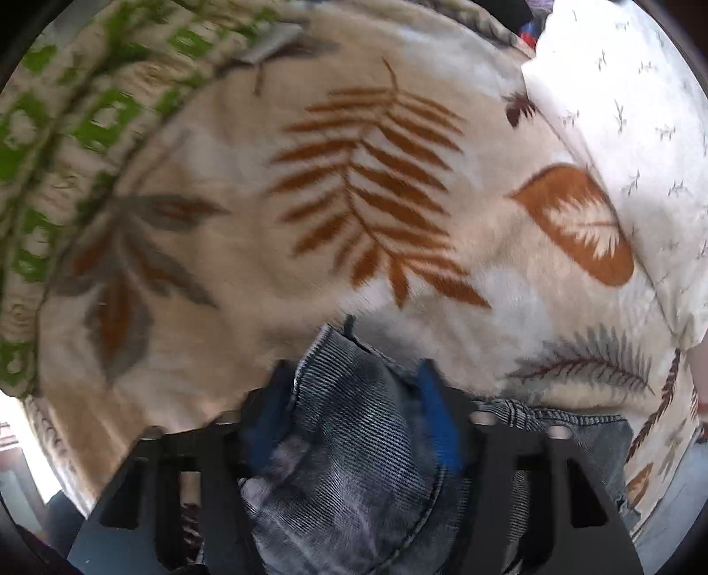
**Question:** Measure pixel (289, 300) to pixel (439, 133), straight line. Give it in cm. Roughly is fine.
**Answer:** Straight line: 14 cm.

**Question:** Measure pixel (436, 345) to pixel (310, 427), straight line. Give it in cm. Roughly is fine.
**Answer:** Straight line: 7 cm.

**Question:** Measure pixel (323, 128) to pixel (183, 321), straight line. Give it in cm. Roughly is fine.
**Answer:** Straight line: 13 cm.

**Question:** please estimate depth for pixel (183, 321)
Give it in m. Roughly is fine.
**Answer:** 0.12 m or so.

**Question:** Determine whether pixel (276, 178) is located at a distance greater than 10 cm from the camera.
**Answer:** Yep.

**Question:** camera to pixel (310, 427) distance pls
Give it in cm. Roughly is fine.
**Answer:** 11 cm, roughly.

